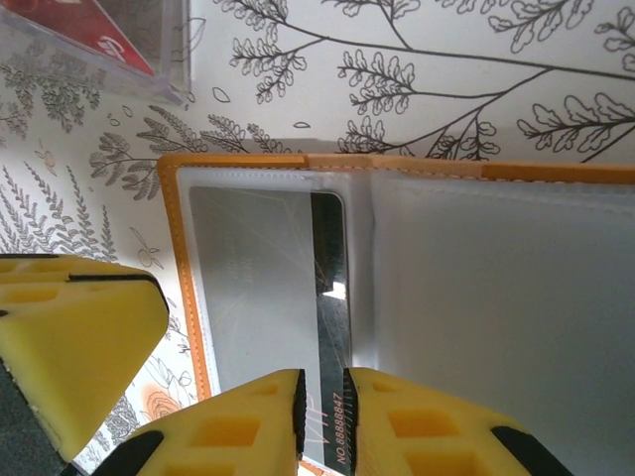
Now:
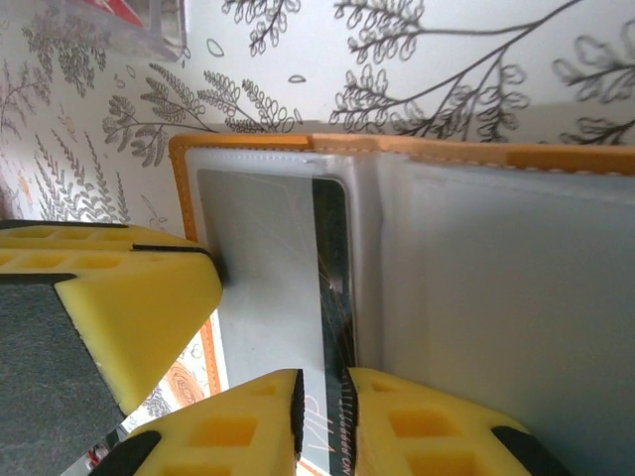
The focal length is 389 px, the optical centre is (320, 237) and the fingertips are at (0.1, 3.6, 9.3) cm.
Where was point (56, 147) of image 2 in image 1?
[28, 180]
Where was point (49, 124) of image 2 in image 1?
[22, 157]
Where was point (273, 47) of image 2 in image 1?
[279, 97]
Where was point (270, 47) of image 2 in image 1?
[276, 97]
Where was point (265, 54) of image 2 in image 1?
[271, 102]
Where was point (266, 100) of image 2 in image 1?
[271, 142]
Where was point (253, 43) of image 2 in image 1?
[260, 93]
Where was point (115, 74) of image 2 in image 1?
[109, 113]
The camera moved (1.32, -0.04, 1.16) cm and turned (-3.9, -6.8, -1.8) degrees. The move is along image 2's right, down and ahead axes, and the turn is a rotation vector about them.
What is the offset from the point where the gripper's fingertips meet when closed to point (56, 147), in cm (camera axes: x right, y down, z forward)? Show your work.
Match in image 1: (28, 180)
Lens distortion: small
Without the rotation = (28, 180) rotated by (3.9, 6.8, 1.8) degrees = (94, 150)
Shift in x = 94 − 56 = 38 px
Pixels from centre = 94 − 320 = -226 px
Depth = (focal length × move right − pixels from centre × move ahead) / shift = (389 × 1.32 − (-226) × 1.16) / 38 = (513.48 − (-262.16)) / 38 = 775.64 / 38 = 20.4 cm
Right of the camera ≈ -14.1 cm
Down from the camera ≈ -4.8 cm
Offset = (right, down, depth) − fingertips = (-14.1, -4.8, 20.4) − (0.1, 3.6, 9.3) = (-14.2, -8.4, 11.1) cm
Would the fingertips close on that exact spot? no
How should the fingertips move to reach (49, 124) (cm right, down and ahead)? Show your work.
Match in image 1: (22, 157)
Lens distortion: small
Without the rotation = (22, 157) rotated by (3.9, 6.8, 1.8) degrees = (88, 128)
Shift in x = 88 − 49 = 39 px
Pixels from centre = 88 − 320 = -232 px
Depth = (focal length × move right − pixels from centre × move ahead) / shift = (389 × 1.32 − (-232) × 1.16) / 39 = (513.48 − (-269.12)) / 39 = 782.6 / 39 = 20.1 cm
Right of the camera ≈ -14.2 cm
Down from the camera ≈ -5.9 cm
Offset = (right, down, depth) − fingertips = (-14.2, -5.9, 20.1) − (0.1, 3.6, 9.3) = (-14.3, -9.5, 10.8) cm
Would the fingertips close on that exact spot? no
